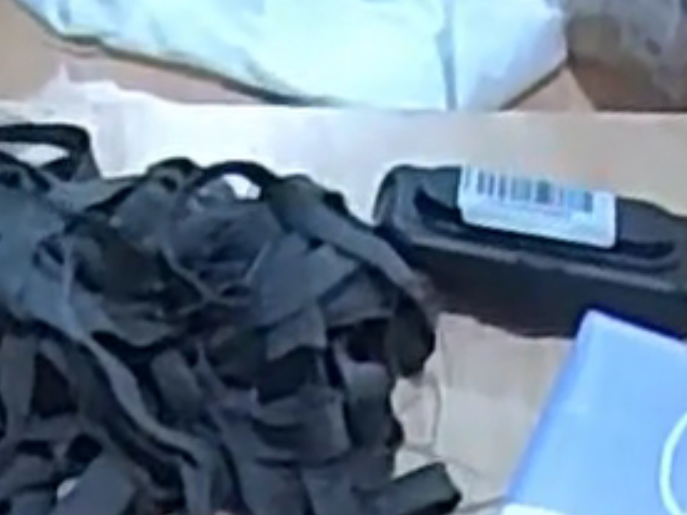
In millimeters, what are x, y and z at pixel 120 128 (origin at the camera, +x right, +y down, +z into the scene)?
(-81, -47, 644)

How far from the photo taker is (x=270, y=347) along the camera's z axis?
0.520m

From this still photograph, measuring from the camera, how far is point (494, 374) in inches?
22.31

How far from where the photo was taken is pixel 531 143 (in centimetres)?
64.7

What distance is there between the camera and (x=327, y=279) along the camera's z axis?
52.5cm

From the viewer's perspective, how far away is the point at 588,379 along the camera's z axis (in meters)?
0.500

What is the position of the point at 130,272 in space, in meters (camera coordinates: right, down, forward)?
(-0.062, 0.004, 0.523)

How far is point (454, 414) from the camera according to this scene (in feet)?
1.826

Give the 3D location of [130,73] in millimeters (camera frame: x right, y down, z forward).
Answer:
(-86, -75, 721)

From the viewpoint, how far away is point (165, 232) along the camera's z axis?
0.531 meters

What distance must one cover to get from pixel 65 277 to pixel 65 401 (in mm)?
37

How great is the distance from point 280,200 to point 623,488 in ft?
0.455

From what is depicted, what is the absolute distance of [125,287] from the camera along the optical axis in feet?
1.716

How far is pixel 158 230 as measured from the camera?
0.530 metres
